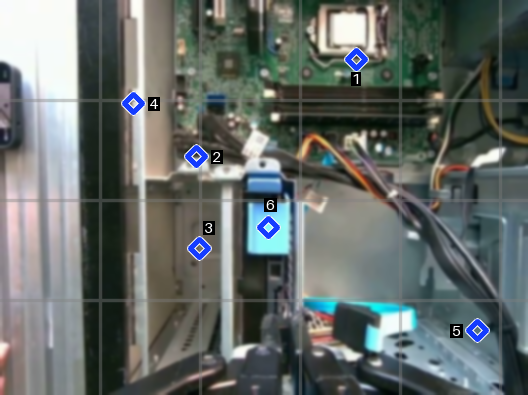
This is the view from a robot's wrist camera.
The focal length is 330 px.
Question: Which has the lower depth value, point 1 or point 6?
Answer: point 6

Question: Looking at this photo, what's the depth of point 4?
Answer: approx. 5.8 in

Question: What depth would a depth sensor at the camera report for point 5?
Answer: approx. 10.0 in

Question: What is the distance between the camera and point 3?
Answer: approx. 12.5 in

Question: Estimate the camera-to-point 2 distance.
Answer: approx. 11.7 in

